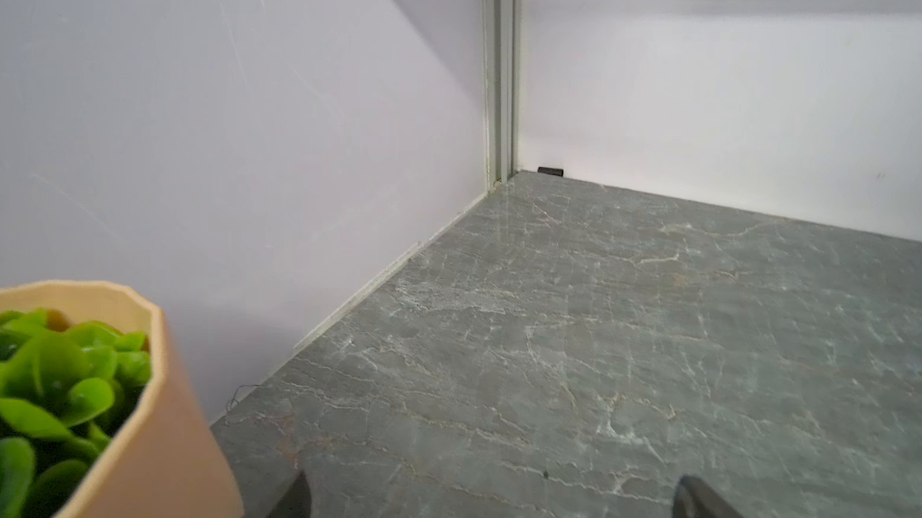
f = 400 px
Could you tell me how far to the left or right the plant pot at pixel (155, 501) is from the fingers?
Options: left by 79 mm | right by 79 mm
left by 79 mm
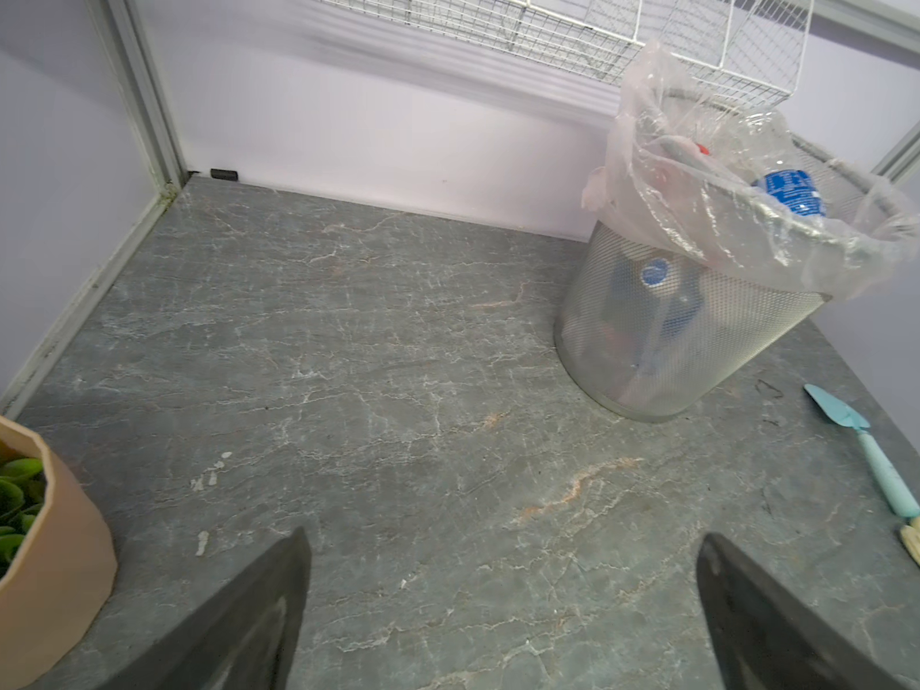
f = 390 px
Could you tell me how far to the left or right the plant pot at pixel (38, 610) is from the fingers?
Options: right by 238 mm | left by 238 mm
left by 238 mm
